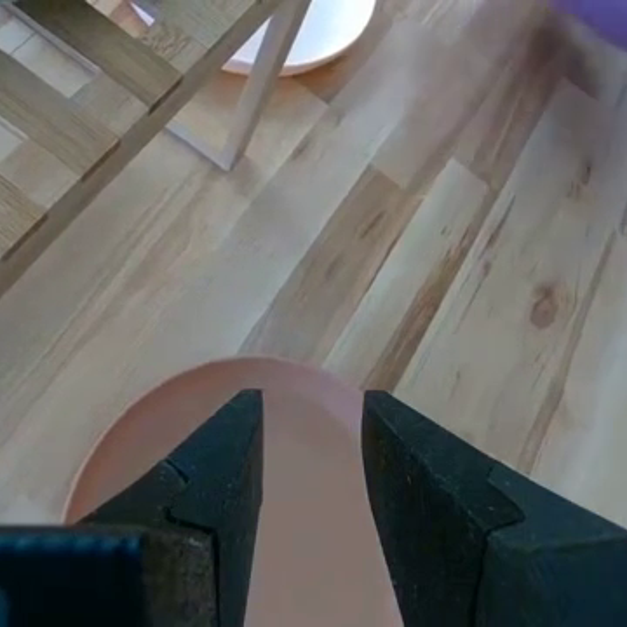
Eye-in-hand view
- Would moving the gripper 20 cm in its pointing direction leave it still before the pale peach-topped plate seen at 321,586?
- no
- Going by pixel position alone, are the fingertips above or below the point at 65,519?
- above
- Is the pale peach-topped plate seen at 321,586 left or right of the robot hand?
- right
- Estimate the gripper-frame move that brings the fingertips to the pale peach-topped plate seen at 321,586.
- right: 1.6 cm, then down: 17.1 cm, then forward: 12.7 cm
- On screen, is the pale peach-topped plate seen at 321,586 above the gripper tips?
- no
